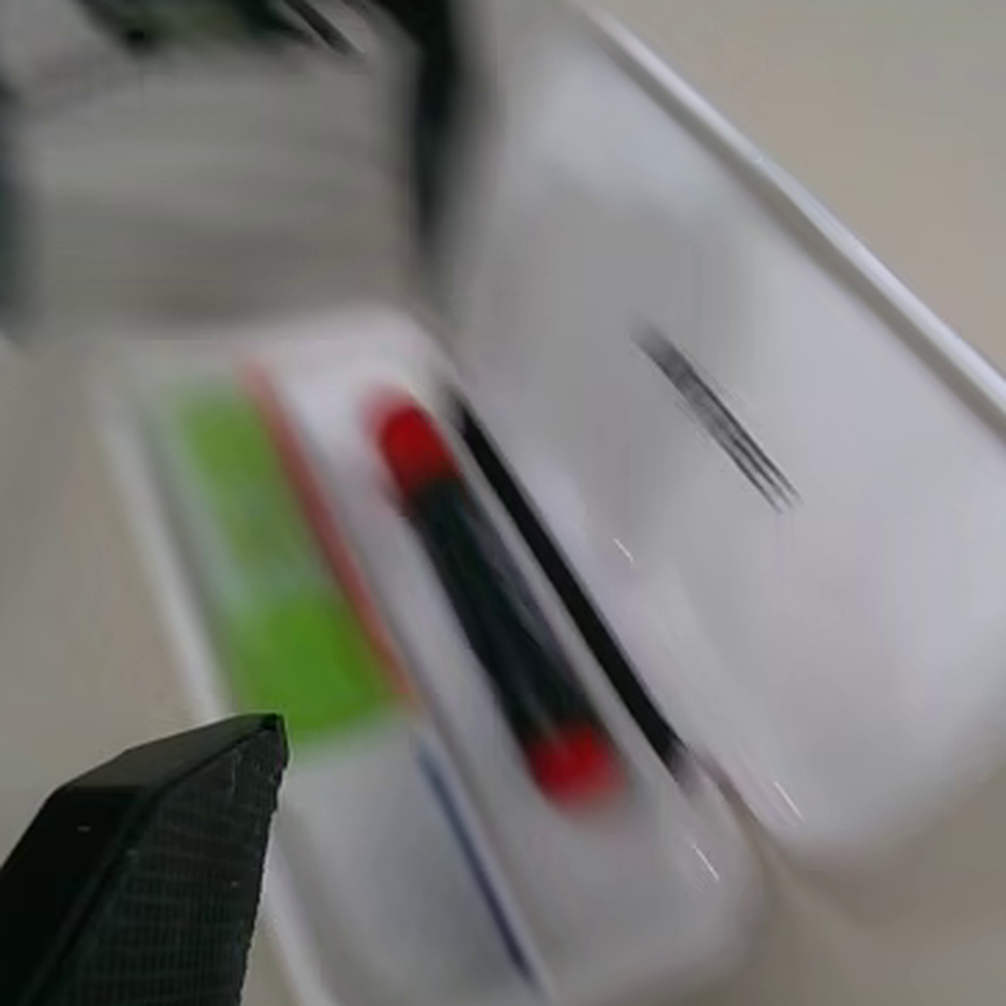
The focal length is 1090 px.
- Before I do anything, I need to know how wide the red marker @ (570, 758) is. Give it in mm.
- 18 millimeters
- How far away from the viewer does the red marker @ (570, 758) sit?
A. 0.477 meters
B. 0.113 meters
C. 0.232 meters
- C. 0.232 meters
